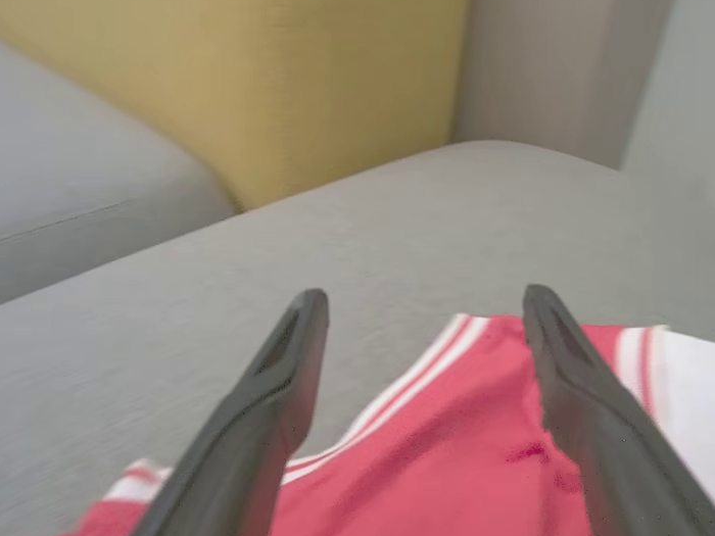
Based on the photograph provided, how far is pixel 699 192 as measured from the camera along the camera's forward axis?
746mm

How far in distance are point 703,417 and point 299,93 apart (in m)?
0.459

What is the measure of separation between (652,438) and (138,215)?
51.5cm

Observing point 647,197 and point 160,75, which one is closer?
point 647,197

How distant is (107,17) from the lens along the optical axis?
2.270 feet

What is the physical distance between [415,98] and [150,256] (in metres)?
0.392

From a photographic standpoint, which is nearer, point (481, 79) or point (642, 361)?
point (642, 361)

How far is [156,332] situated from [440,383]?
15.7 centimetres

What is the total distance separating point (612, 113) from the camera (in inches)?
26.22

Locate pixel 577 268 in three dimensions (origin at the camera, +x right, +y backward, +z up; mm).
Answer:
(152, -330, 0)

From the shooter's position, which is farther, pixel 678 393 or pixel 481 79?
pixel 481 79

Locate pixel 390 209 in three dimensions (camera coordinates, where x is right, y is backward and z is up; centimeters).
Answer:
(2.7, -39.9, 4.7)

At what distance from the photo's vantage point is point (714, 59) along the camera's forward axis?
0.662m

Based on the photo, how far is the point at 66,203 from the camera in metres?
0.477

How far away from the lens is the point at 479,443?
0.201m

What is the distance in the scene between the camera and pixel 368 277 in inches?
12.40

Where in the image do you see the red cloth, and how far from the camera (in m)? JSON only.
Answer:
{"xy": [434, 474], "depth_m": 0.181}

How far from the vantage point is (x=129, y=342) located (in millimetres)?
273
